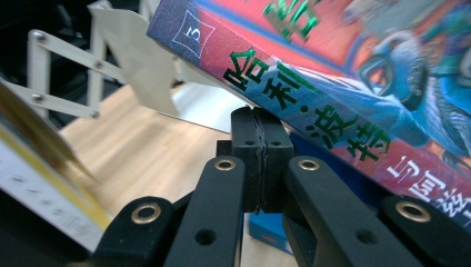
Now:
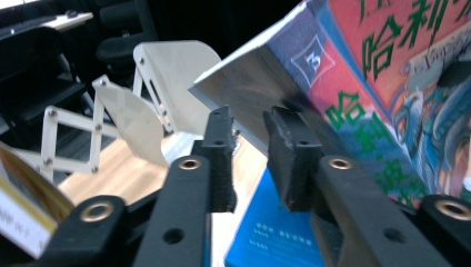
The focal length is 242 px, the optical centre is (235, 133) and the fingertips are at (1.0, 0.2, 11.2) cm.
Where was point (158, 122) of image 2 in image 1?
[168, 69]
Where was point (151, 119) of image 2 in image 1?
[161, 64]
